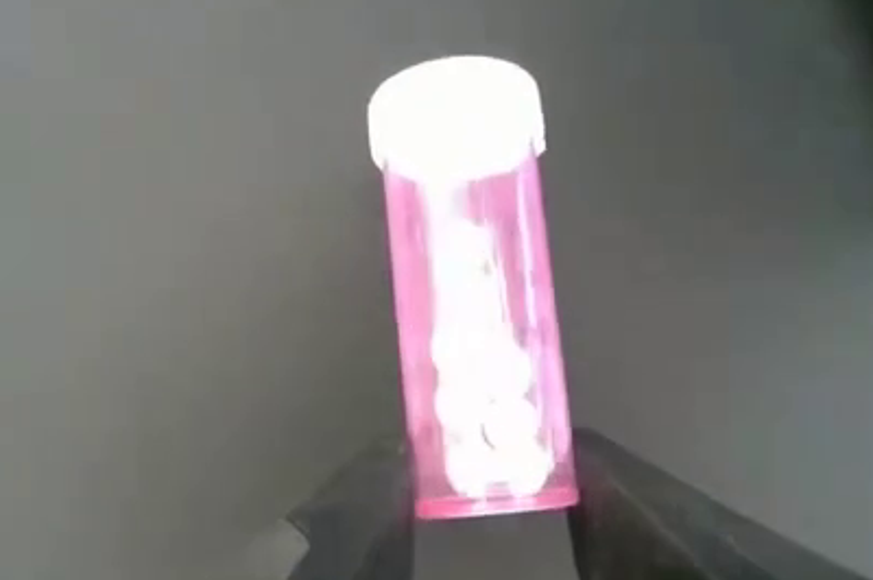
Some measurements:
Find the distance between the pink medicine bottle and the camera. around 9.9 cm
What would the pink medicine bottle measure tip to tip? around 6.3 cm
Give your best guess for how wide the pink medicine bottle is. around 2.3 cm
